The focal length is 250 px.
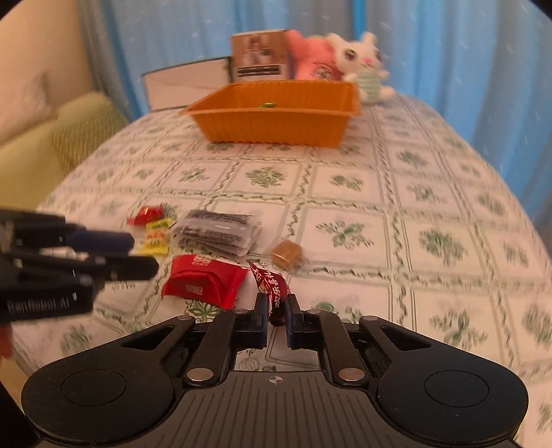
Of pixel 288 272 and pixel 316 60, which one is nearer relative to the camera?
pixel 288 272

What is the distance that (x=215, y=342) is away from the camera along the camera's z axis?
2.83 inches

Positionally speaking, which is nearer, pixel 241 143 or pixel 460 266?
pixel 460 266

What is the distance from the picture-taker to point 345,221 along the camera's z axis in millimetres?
249

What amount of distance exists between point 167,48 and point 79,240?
121.2 cm

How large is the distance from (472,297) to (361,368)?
0.185 metres

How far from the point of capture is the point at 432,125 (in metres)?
0.425

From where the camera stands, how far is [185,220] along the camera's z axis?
23.7cm

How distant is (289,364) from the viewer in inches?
6.17

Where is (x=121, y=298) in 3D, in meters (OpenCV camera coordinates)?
(-0.142, 0.055, 0.203)

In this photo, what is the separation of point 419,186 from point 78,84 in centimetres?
188.3

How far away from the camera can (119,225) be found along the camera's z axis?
27.8cm

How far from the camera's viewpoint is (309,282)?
20.3cm

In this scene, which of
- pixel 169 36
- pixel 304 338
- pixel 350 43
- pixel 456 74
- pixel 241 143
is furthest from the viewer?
pixel 169 36

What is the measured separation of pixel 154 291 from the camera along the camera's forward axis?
8.16 inches

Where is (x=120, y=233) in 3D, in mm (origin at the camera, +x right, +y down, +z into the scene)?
(-127, -4, 186)

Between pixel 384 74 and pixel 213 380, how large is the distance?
2.158 feet
